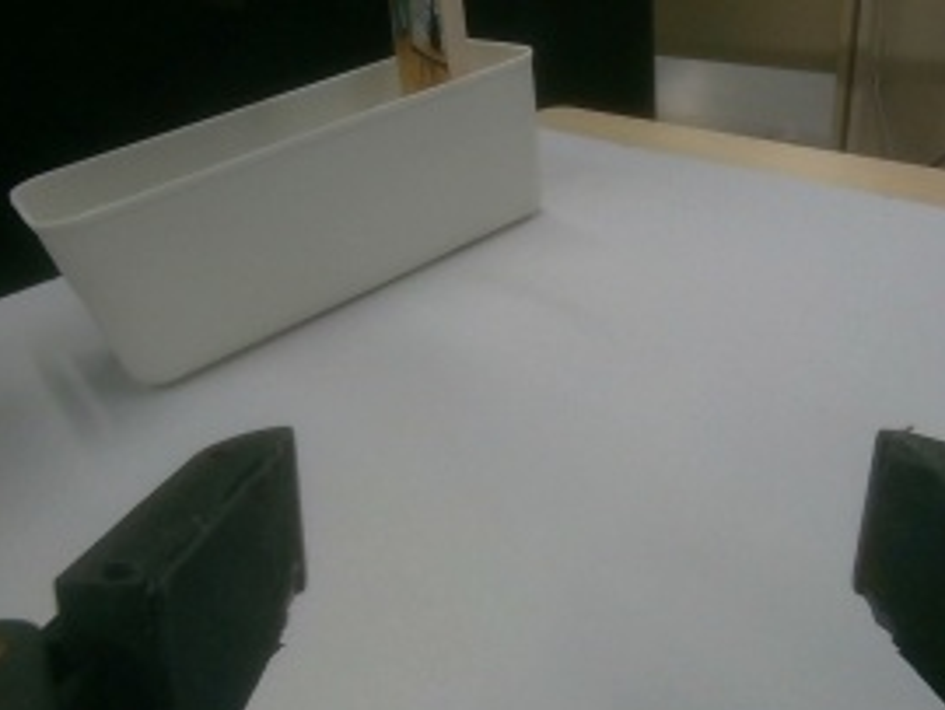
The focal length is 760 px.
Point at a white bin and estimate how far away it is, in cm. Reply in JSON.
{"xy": [243, 218], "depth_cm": 36.5}
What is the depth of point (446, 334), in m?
0.38
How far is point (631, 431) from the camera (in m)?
0.30
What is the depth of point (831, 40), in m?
1.68
